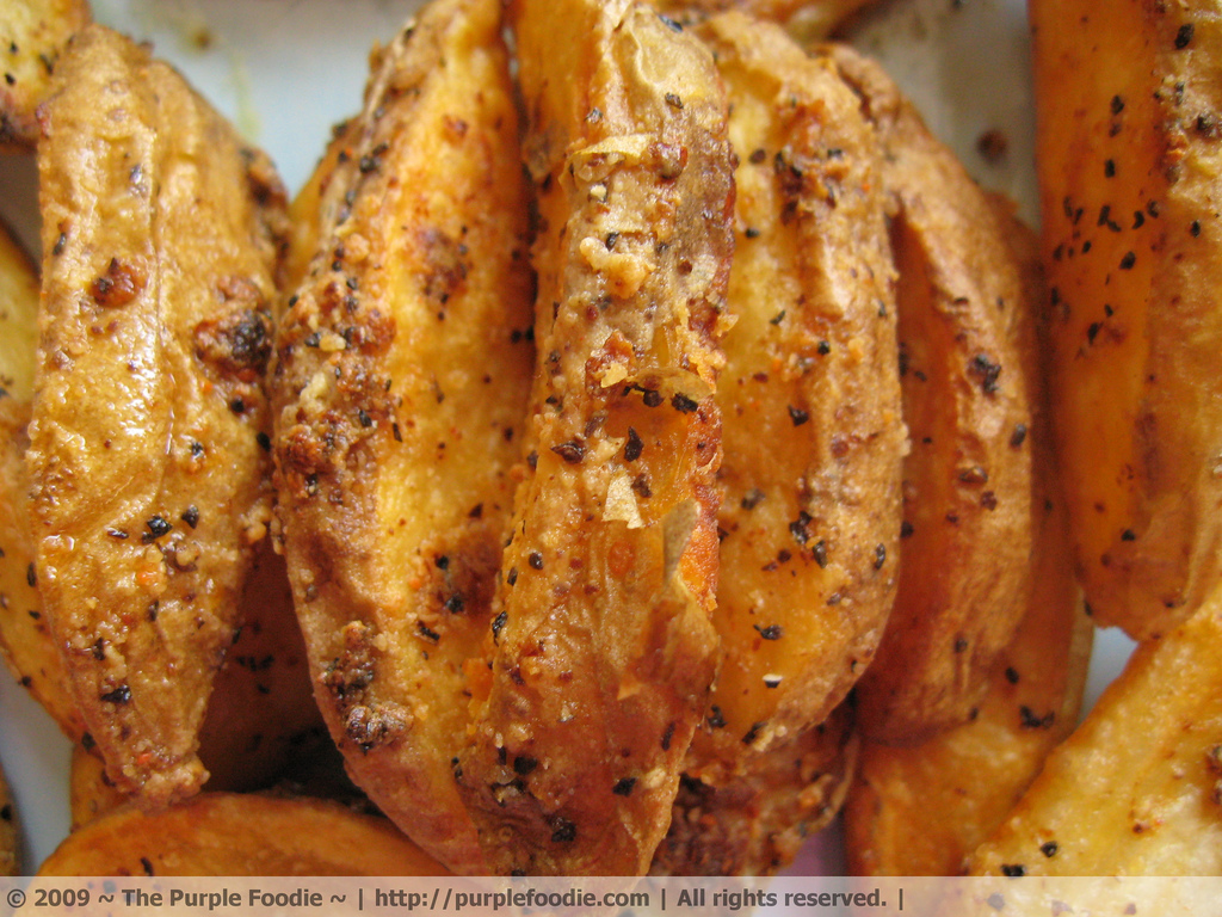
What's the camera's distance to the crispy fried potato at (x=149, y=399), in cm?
11.4
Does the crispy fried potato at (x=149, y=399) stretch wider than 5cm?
No.
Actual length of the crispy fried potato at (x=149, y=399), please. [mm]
72
